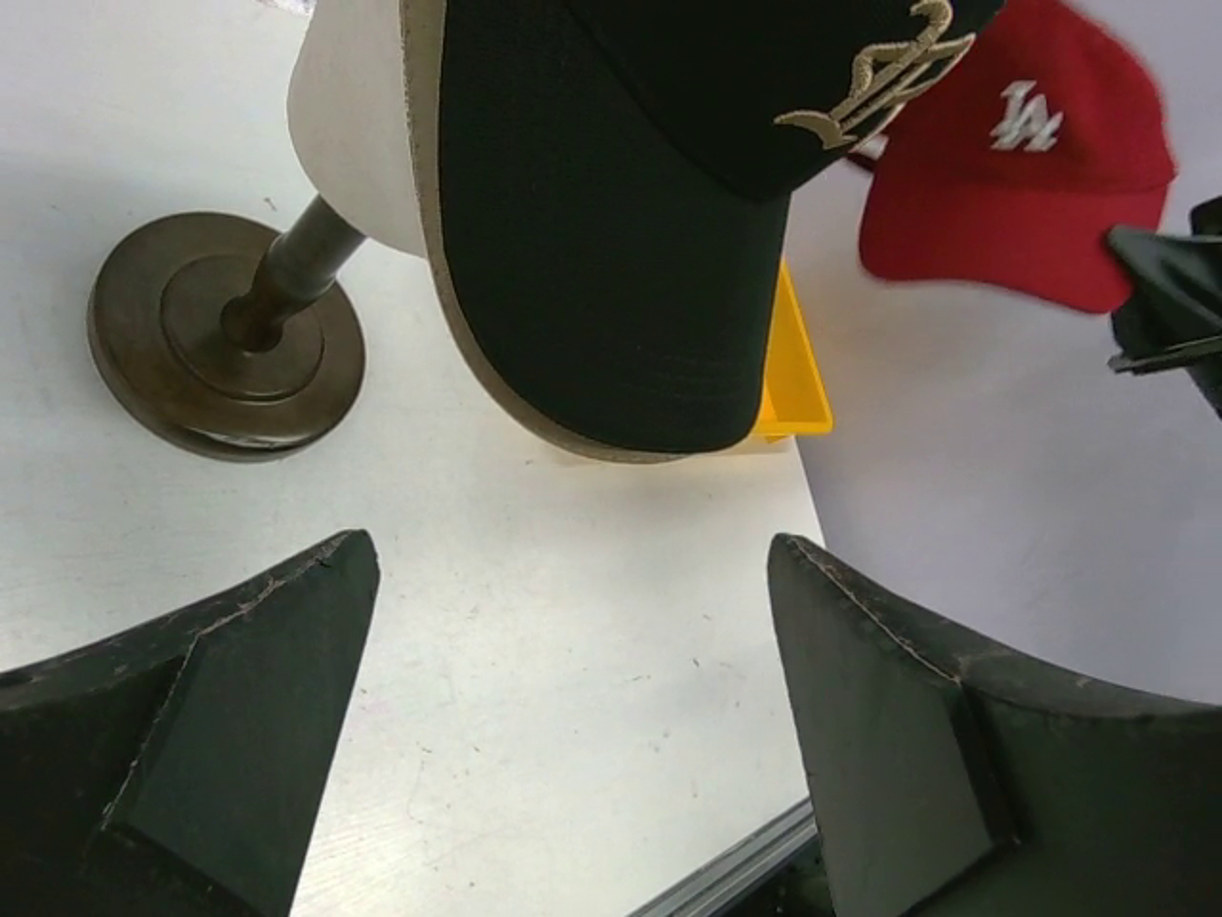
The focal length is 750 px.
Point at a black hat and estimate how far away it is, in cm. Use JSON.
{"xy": [613, 151], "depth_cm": 17.9}
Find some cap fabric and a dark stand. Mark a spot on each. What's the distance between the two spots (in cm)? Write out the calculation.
Cap fabric: at (1033, 151), depth ≈ 41.1 cm
Dark stand: at (226, 342), depth ≈ 42.5 cm
Difference across the image ≈ 46.5 cm
Depth difference = 42.5 - 41.1 = 1.4 cm
Total distance = √(difference across the image² + depth difference²) = √(46.5² + 1.4²) = 46.5 cm
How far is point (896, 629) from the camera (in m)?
0.093
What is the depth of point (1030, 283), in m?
0.425
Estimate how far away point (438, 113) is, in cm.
16.9
